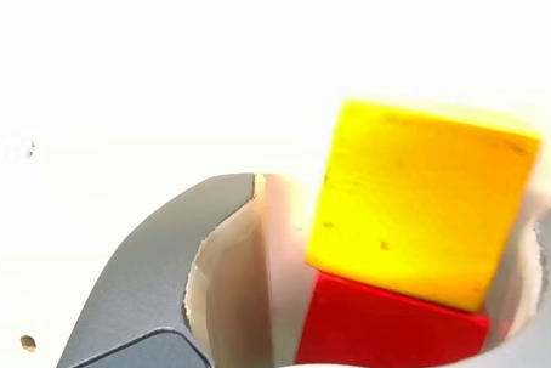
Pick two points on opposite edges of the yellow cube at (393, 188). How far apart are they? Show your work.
Real size ≈ 4.0 cm
Edge pixels: (326, 170), (514, 221)
Apparent size = √((514 − 326)² + (221 − 170)²) = 195 px
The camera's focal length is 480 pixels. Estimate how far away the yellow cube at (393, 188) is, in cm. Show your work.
Depth = focal length × real size / apparent size = 480 × 4.0 / 195 = 9.8 cm
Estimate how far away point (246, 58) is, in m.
0.14
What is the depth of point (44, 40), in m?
0.16
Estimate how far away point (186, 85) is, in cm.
14.8
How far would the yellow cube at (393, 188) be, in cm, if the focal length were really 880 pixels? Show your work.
Depth = focal length × real size / apparent size = 880 × 4.0 / 195 = 18.1 cm
